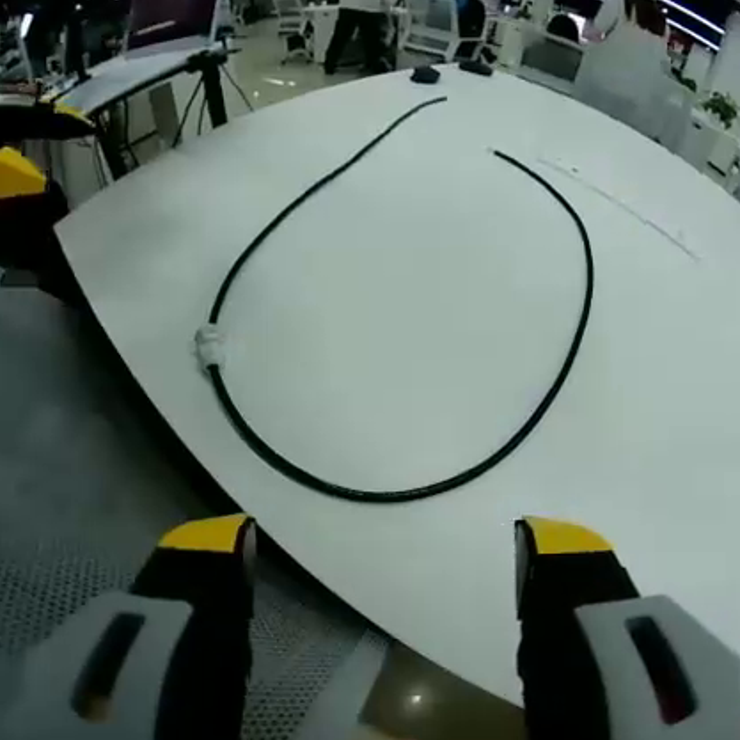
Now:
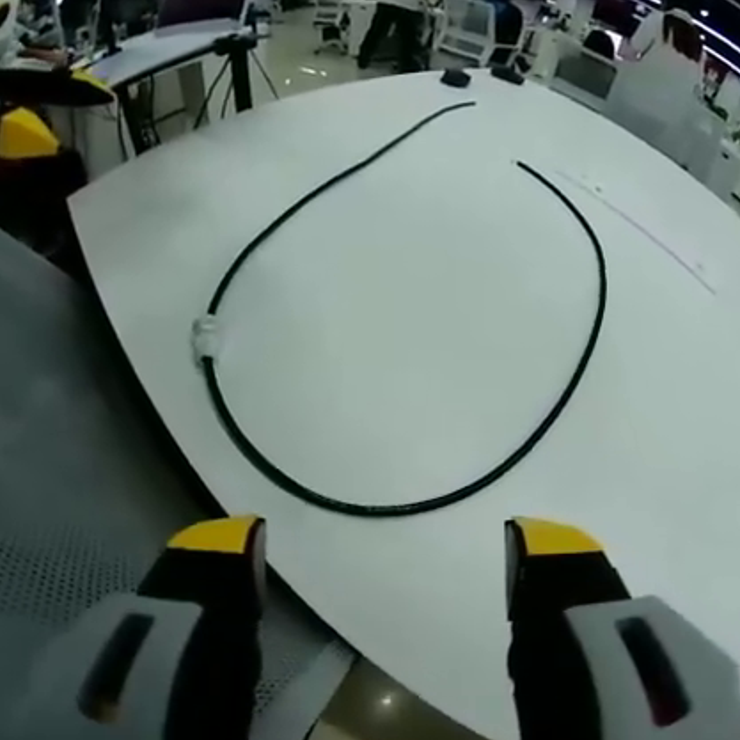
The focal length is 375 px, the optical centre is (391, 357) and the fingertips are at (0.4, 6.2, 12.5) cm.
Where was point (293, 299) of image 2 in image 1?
[291, 301]
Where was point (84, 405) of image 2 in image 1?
[90, 429]
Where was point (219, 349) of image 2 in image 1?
[224, 356]
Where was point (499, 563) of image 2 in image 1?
[508, 558]
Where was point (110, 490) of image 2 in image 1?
[125, 504]
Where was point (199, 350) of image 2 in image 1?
[204, 359]
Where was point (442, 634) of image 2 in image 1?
[462, 614]
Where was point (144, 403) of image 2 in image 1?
[152, 415]
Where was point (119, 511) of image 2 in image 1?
[136, 523]
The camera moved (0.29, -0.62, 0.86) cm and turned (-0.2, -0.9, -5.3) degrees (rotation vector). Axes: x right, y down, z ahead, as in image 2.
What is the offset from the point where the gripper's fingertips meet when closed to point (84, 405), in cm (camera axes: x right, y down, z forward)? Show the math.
Same point in image 1: (90, 429)
Lens distortion: too large to triangulate
Estimated depth ≈ 19.8 cm
Right of the camera ≈ -21.8 cm
Down from the camera ≈ 3.4 cm
From the fingertips = (right, down, depth) − fingertips = (-21.8, 3.4, 19.8) − (0.4, 6.2, 12.5) = (-22.2, -2.8, 7.3) cm
Would the fingertips close on that exact spot? no
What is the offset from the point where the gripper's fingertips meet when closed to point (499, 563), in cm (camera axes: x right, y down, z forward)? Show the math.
Same point in image 1: (508, 558)
Lens distortion: too large to triangulate
Estimated depth ≈ 18.8 cm
Right of the camera ≈ 6.3 cm
Down from the camera ≈ 12.0 cm
From the fingertips = (right, down, depth) − fingertips = (6.3, 12.0, 18.8) − (0.4, 6.2, 12.5) = (5.9, 5.8, 6.3) cm
Would the fingertips close on that exact spot? no
